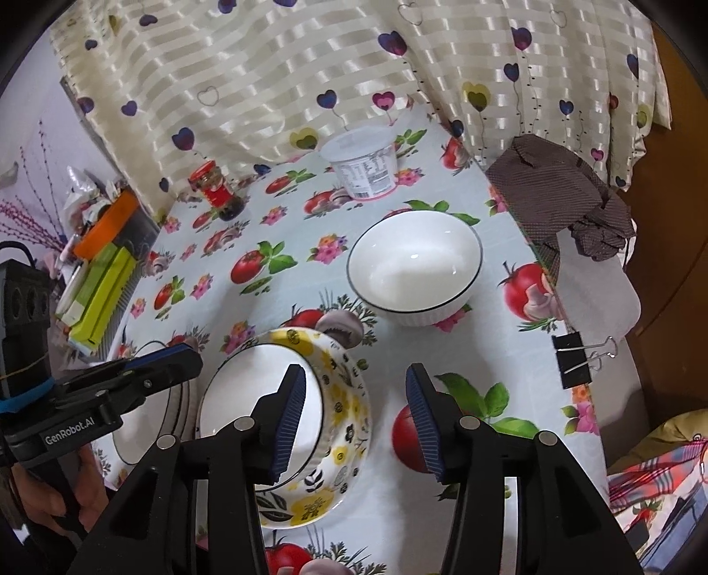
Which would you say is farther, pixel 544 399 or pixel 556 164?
pixel 556 164

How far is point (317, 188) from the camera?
480 mm

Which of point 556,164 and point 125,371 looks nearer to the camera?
point 125,371

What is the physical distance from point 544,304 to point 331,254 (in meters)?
0.264

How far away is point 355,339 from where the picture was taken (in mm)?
271

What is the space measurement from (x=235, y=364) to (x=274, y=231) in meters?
0.287

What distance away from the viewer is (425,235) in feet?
0.857

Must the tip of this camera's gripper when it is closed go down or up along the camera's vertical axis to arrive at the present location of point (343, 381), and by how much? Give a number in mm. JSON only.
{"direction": "down", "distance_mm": 29}

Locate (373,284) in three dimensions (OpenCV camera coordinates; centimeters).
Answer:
(2.0, -1.6, 27.2)

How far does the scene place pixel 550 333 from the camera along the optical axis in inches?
7.94

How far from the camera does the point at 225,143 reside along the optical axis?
0.524m

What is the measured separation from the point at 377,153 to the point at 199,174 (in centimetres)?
36.8

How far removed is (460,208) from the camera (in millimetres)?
323

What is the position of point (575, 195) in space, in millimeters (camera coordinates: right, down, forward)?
(464, -220, 394)

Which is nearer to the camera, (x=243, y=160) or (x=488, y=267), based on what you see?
(x=488, y=267)

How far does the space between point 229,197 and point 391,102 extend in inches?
16.35

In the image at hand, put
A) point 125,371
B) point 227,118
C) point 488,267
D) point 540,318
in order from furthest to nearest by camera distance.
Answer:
point 227,118 > point 488,267 > point 540,318 > point 125,371

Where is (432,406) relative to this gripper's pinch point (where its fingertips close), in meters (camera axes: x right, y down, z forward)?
(0.026, 0.001, -0.042)

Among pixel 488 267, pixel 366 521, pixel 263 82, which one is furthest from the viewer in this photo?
pixel 263 82

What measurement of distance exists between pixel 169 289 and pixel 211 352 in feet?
0.848

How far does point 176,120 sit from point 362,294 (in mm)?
634

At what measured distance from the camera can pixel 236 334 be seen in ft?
1.093

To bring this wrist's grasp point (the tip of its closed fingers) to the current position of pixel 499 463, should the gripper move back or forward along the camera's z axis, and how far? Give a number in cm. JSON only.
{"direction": "back", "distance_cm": 7.4}

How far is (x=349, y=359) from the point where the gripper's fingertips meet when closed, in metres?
0.075

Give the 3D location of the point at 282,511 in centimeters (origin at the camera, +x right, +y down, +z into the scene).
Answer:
(-5.5, 16.4, 15.9)

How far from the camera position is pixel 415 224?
0.850ft

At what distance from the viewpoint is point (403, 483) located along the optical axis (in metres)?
0.179
